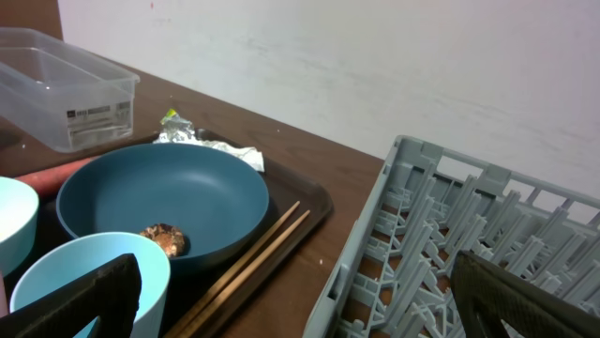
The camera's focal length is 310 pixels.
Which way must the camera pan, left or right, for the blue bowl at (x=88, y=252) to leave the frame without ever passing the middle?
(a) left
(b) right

b

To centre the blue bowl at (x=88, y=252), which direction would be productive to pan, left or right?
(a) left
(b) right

a

